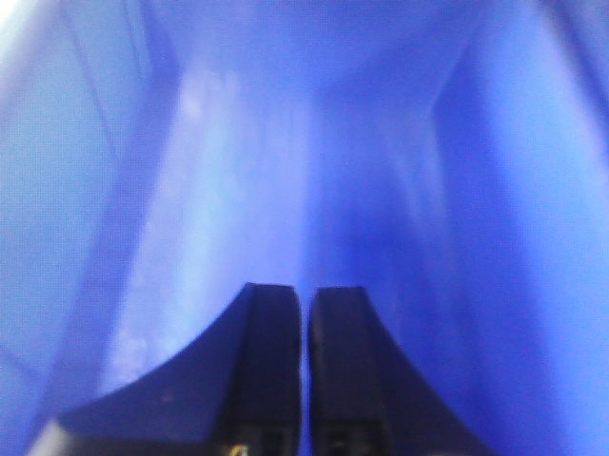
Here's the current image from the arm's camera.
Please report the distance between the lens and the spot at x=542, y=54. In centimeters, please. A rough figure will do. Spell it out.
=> Thirty-four centimetres
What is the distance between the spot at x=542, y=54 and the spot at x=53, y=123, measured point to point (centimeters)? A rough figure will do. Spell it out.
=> Thirty-four centimetres
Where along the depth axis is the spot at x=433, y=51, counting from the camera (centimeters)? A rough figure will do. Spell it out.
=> Forty-seven centimetres
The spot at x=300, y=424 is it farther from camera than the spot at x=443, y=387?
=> No
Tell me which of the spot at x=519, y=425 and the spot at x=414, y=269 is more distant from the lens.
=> The spot at x=414, y=269
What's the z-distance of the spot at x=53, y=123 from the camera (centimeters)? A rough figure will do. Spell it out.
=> Thirty centimetres
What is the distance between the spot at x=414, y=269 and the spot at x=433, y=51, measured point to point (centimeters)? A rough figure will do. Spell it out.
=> Twenty-two centimetres
